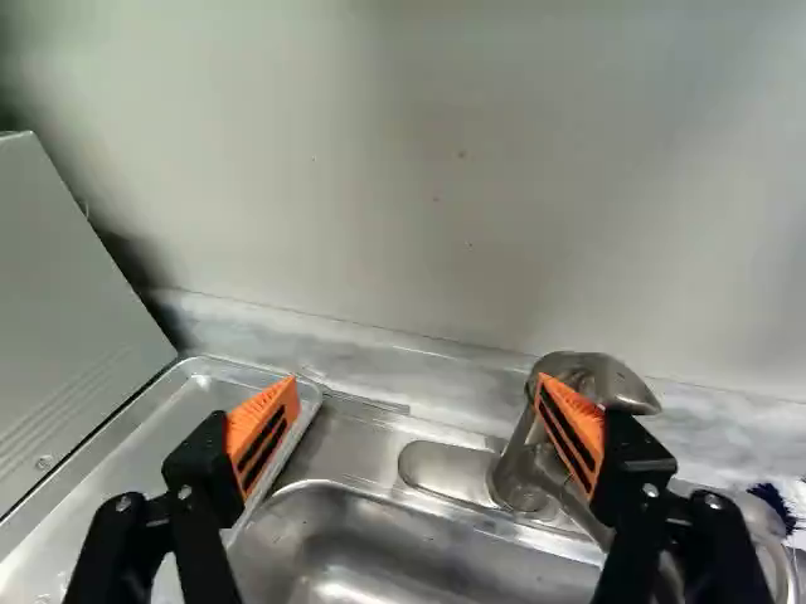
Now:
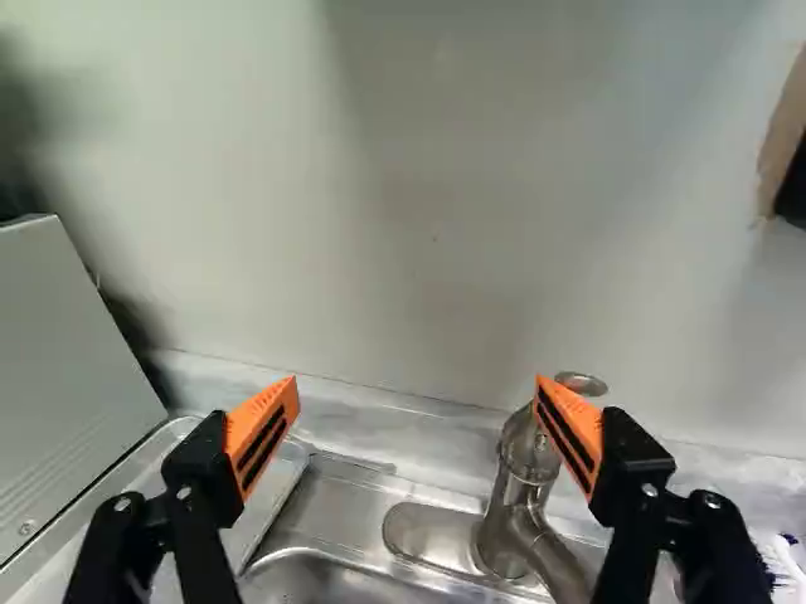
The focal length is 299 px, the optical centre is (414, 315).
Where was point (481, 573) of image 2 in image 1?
[496, 505]
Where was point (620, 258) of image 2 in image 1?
[682, 178]
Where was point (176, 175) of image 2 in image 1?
[161, 81]
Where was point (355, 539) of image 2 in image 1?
[371, 472]
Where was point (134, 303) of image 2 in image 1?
[130, 238]
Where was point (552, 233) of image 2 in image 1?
[605, 145]
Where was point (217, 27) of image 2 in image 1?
out of view
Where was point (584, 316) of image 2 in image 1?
[629, 249]
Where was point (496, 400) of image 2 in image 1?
[518, 344]
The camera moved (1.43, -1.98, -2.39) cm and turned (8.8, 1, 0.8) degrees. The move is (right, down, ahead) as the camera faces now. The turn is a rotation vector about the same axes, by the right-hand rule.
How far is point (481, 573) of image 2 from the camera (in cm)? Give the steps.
Same point in image 1: (496, 505)
Lens distortion: small
Corrected for the turn = (496, 505) rotated by (-8.8, -1, -0.8) degrees = (503, 574)
Parallax in x = 503 - 481 = 22 px
Pixels from centre = 503 - 414 = 89 px
Depth = (focal length * move right - pixels from centre * move ahead) / parallax = (299 * 1.43 - 89 * (-2.39)) / 22 = (427.57 - (-212.71)) / 22 = 640.28 / 22 = 29.1 cm
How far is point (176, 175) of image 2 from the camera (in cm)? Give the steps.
Same point in image 1: (161, 81)
Lens distortion: too large to triangulate
Depth: about 31.1 cm
